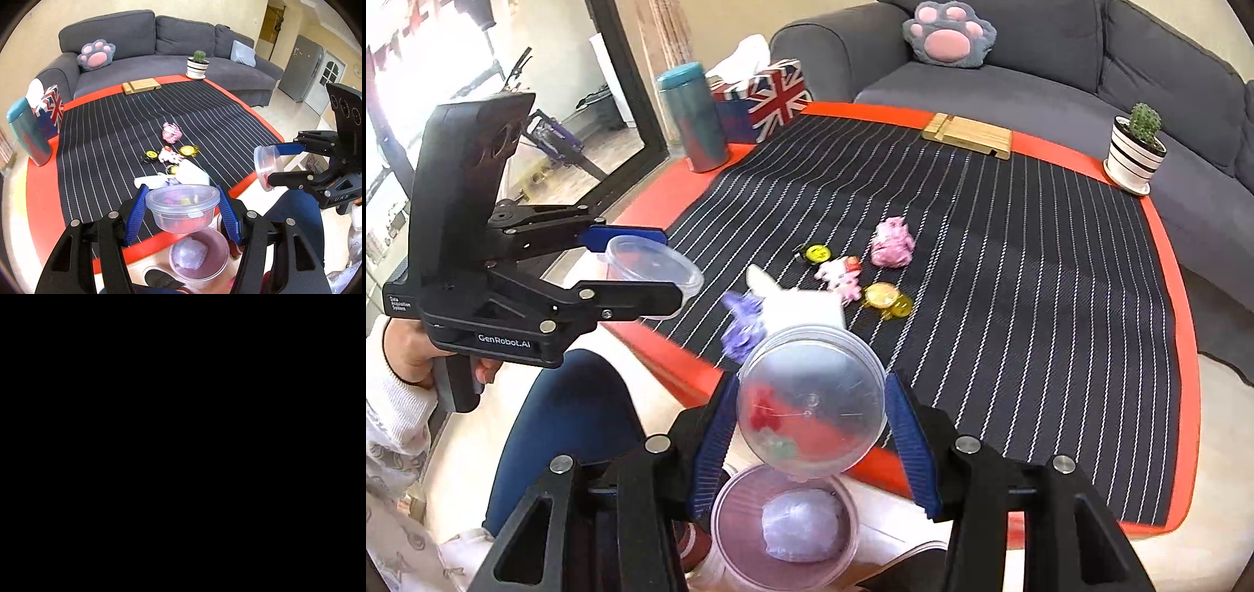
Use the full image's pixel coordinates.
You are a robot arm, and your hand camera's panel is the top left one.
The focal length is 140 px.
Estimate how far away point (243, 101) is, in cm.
126.0
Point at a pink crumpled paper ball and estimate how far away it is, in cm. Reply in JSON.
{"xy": [171, 133], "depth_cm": 27.2}
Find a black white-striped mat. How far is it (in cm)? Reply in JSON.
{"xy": [108, 126], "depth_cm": 30.2}
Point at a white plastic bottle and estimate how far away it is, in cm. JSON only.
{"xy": [192, 173], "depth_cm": 21.3}
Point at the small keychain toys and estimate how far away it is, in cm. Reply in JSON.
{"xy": [171, 155], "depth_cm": 25.4}
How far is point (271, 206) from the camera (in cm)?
72.6
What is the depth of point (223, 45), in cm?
112.6
